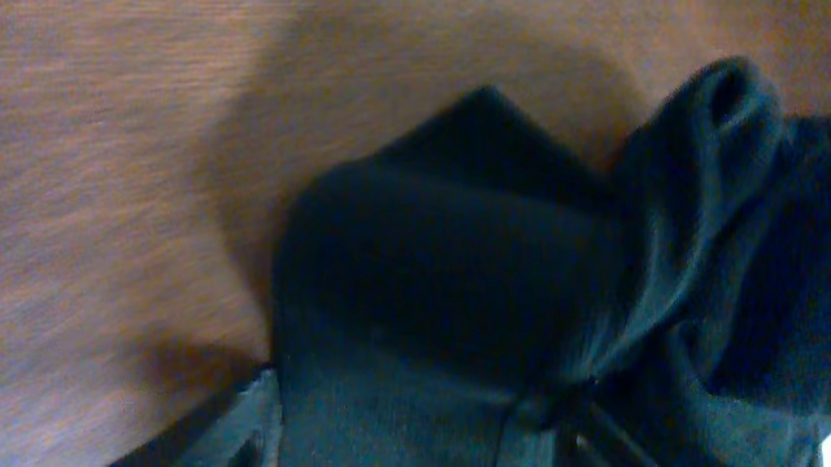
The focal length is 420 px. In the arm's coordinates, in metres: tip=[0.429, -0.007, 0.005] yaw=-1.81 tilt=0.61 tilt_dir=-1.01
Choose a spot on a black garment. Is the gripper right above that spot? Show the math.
Black garment: at (533, 302)
Spot straight below the gripper: (412, 383)
Offset right in the picture ≈ 0.014 m
Offset up in the picture ≈ 0.021 m
Picture right, in the arm's axes = (cos(yaw), sin(yaw)) = (cos(-1.81), sin(-1.81)) = (-0.237, -0.972)
Picture up, in the arm's axes = (-sin(yaw), cos(yaw)) = (0.972, -0.237)
Move = offset right · picture right + offset up · picture up = 0.014 · (-0.237, -0.972) + 0.021 · (0.972, -0.237) = (0.017, -0.019) m
Target = tip + move = (0.429, -0.007) + (0.017, -0.019) = (0.446, -0.026) m
Length of the move = √(0.017² + (-0.019)²) = 0.025 m
Lined up (within 0.02 m)? 0.025 ≥ 0.02, so no
